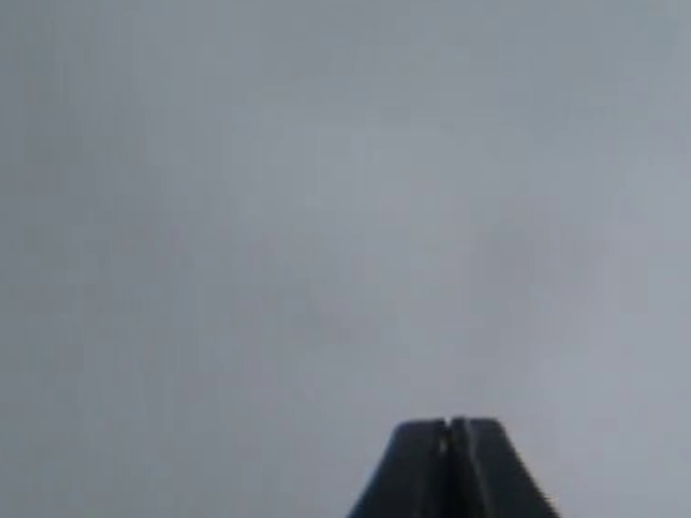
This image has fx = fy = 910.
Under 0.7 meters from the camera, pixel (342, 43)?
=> yep
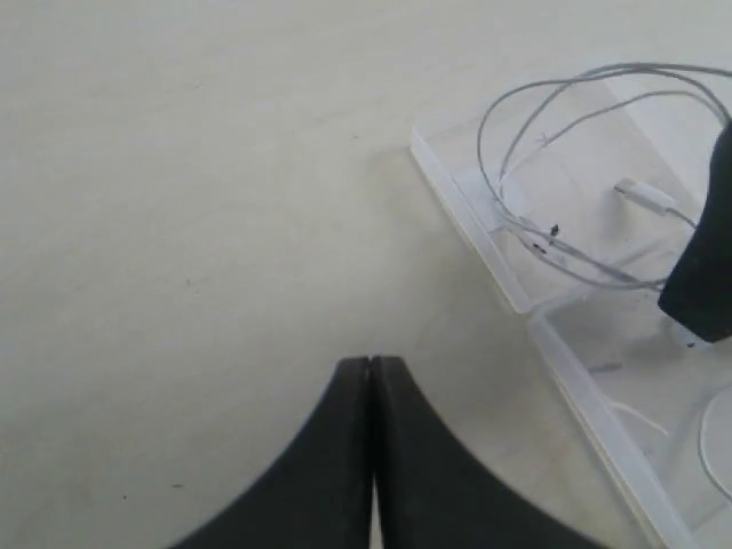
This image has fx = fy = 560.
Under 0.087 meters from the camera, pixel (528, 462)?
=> nope
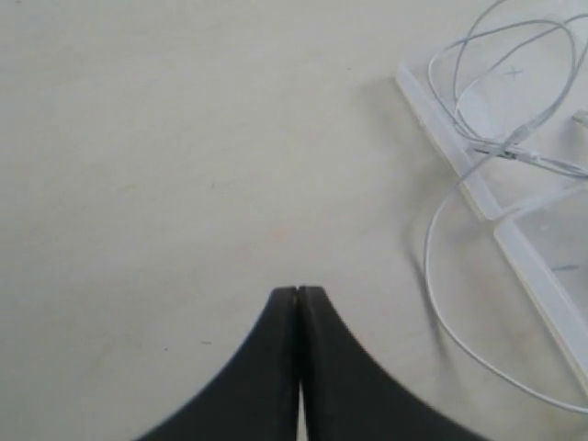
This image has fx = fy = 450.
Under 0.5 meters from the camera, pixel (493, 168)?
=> yep
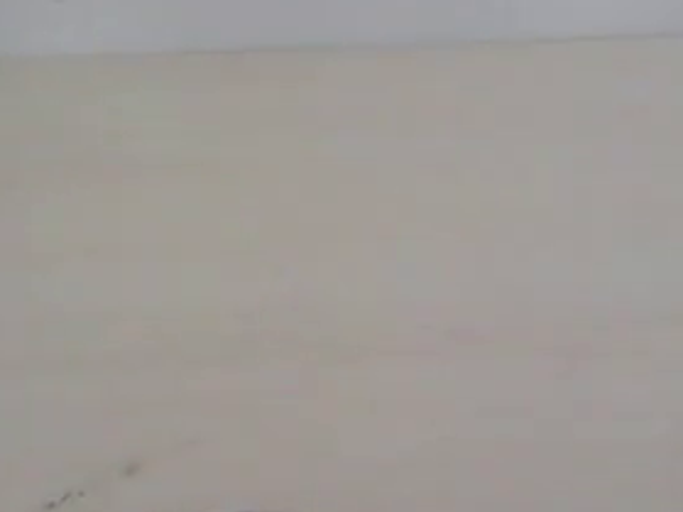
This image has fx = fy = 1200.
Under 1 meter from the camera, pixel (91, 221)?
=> yep
